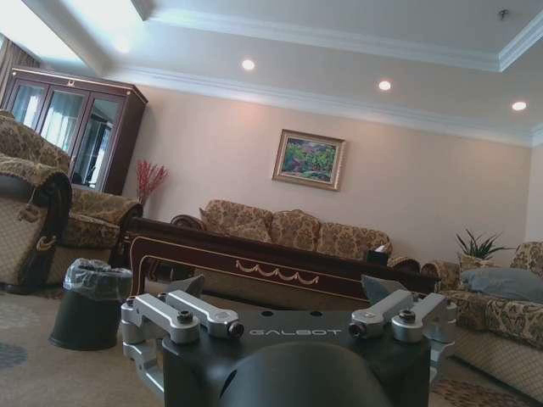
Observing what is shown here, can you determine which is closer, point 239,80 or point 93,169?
point 93,169

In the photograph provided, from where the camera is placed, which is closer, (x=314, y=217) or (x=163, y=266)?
(x=163, y=266)

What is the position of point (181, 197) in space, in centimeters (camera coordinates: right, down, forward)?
(-106.5, -10.7, 408.7)

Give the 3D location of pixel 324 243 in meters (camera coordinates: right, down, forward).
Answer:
(0.607, 0.408, 3.572)

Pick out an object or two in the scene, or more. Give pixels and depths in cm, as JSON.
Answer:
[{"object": "bin", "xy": [89, 300], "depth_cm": 114.8}]

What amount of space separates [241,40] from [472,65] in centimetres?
224.8

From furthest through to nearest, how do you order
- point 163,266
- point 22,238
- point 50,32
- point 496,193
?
1. point 496,193
2. point 50,32
3. point 163,266
4. point 22,238

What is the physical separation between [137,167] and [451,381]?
385.7 centimetres

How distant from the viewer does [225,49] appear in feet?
11.895

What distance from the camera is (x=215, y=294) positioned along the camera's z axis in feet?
9.713

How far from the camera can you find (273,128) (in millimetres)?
4167

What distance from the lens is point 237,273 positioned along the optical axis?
1821 millimetres

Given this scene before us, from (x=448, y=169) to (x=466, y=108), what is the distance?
0.716 m

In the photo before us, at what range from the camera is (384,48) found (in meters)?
3.152

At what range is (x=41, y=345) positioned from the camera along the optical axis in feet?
3.634

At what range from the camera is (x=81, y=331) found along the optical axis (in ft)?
3.752

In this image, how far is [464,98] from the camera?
3.632 meters

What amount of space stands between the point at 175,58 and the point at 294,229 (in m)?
2.516
